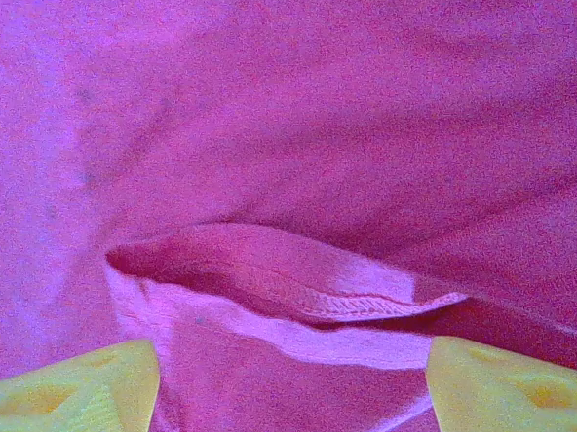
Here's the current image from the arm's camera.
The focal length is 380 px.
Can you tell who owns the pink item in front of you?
No, I can't tell who owns it from the photo.
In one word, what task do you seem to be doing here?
Grasping
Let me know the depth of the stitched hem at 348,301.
About 109mm.
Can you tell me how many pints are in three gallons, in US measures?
24 pints
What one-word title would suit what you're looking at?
Fabric
